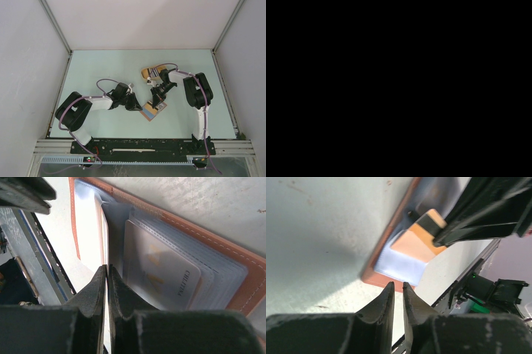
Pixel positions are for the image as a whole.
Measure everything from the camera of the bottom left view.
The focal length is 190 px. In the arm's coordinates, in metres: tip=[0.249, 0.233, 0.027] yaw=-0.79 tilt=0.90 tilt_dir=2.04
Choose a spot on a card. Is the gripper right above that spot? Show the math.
Card: at (104, 242)
Where the gripper would land: (124, 260)
Error right in the image ~ -0.006 m
Error up in the image ~ 0.022 m
Image right, in the arm's axes = (cos(yaw), sin(yaw)) = (cos(-0.79), sin(-0.79)) = (0.704, -0.710)
Image up, in the arm's axes = (-sin(yaw), cos(yaw)) = (0.710, 0.704)
Move = error right * image right + error up * image up = -0.006 * (0.704, -0.710) + 0.022 * (0.710, 0.704) = (0.011, 0.020) m
Target = tip + move = (0.249, 0.233) + (0.011, 0.020) = (0.260, 0.253) m
Distance to move = sqrt(0.011**2 + 0.020**2) = 0.023 m
Lined up (within 0.02 m)? 0.023 >= 0.02, so no
